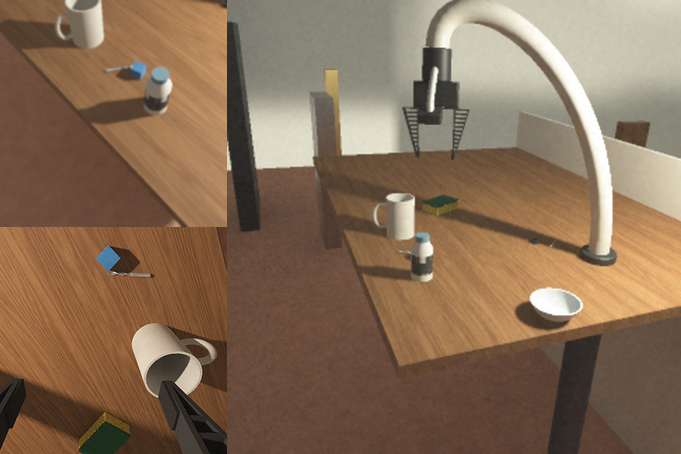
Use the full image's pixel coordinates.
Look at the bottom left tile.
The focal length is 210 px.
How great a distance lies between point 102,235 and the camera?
296 mm

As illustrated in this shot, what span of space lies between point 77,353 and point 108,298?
113 mm

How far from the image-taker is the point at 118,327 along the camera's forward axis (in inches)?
13.96

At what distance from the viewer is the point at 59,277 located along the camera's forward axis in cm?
31.4

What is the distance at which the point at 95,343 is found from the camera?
0.364m

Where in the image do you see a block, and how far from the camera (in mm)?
(108,258), 287 mm

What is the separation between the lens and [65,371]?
38.3cm

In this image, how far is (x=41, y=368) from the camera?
377 millimetres

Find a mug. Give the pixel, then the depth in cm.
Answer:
(169,365), 35.3 cm

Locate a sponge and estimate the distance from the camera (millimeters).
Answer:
[104,437], 413 millimeters

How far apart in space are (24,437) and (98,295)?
1.178 ft

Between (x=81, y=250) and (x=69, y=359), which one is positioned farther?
(x=69, y=359)

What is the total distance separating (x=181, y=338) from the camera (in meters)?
0.371

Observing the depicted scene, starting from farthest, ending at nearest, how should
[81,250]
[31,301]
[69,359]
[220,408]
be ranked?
[220,408] → [69,359] → [31,301] → [81,250]

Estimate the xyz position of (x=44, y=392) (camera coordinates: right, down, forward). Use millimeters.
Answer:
(-139, 105, 400)

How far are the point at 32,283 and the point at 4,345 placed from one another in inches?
4.98

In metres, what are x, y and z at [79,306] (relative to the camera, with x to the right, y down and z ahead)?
(-0.056, -0.056, 0.335)

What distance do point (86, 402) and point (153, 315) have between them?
0.714 feet

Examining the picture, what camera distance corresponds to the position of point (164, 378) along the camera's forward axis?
1.079ft
